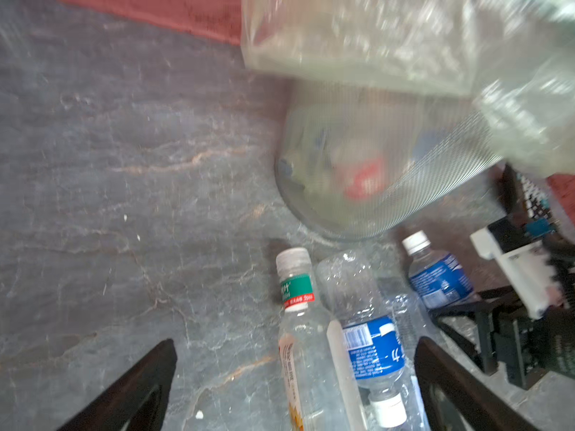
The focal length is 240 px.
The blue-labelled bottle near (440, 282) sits 277 mm from the gripper's fingertips.
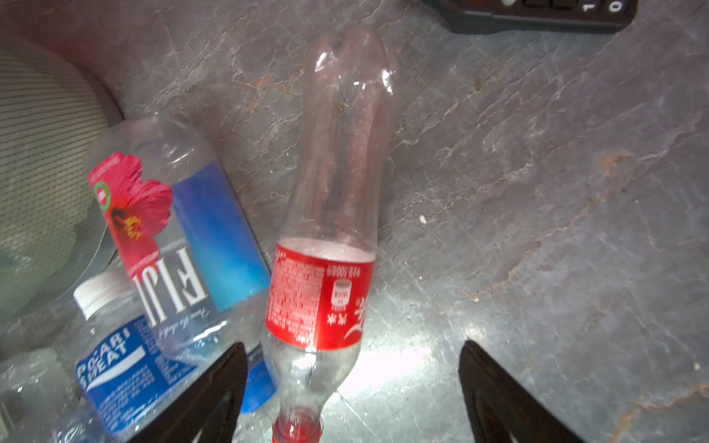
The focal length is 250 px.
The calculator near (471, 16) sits 195 mm from the gripper's fingertips.
